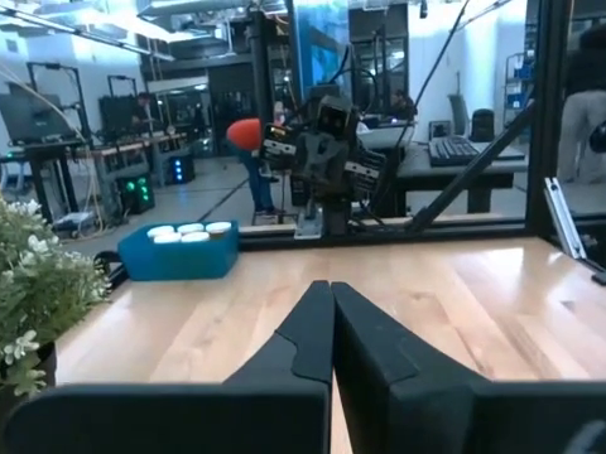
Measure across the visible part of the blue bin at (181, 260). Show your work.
Actual size ≈ 19.3 cm
Edge pixels: (119, 253), (237, 250)
Size in the image = √((237 - 119)² + (253 - 250)²) = 118 px
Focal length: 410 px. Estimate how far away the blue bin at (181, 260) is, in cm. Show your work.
Distance = focal length × actual size / size in the image = 410 × 19.3 / 118 = 67.1 cm
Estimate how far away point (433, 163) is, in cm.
112.8
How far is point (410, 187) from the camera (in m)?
1.118
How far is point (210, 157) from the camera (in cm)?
460.9
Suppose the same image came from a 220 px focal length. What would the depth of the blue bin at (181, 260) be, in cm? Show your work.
Distance = focal length × actual size / size in the image = 220 × 19.3 / 118 = 36.0 cm
